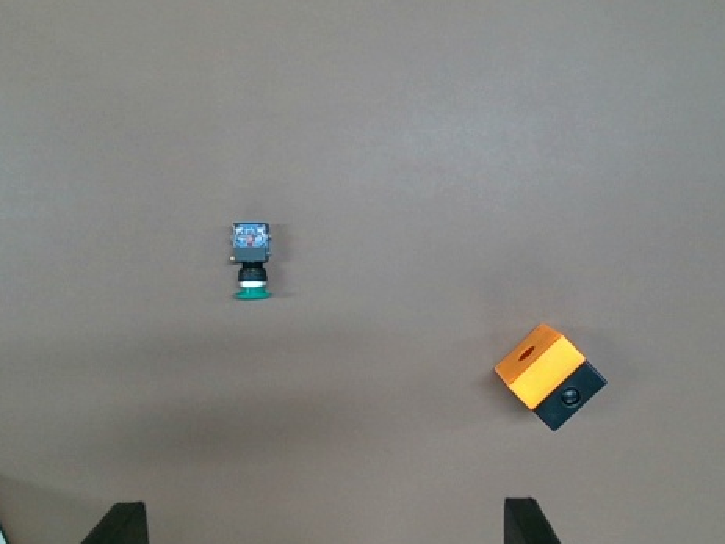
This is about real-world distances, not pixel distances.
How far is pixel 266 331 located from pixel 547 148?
0.351 m

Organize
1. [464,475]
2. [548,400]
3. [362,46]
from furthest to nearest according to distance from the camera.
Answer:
1. [464,475]
2. [362,46]
3. [548,400]

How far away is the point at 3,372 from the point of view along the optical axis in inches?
25.98

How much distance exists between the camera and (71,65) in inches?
24.71

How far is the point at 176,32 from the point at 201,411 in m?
0.399

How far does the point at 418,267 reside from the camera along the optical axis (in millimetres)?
641

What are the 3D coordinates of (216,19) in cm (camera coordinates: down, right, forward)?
(-25.5, -14.7, 62.0)

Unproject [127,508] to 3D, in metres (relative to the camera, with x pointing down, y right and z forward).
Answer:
(0.066, -0.065, 0.167)

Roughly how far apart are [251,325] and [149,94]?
0.855ft

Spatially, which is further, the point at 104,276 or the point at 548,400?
the point at 104,276

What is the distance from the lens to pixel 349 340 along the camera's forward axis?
650 mm

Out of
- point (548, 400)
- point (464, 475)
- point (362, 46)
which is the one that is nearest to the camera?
point (548, 400)

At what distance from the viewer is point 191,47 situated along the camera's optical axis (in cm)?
62.3

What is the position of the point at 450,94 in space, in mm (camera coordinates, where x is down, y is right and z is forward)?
(-180, 90, 623)

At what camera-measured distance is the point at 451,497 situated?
66.5cm

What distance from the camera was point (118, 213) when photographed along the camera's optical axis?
64.2 cm

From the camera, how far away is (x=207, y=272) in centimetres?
64.6

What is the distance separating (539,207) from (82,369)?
52.1cm

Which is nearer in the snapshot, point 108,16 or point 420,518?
point 108,16

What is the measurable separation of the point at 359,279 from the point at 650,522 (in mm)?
426

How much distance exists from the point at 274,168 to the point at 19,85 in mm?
278

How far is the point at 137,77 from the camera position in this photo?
2.059 ft

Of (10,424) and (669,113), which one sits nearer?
(669,113)
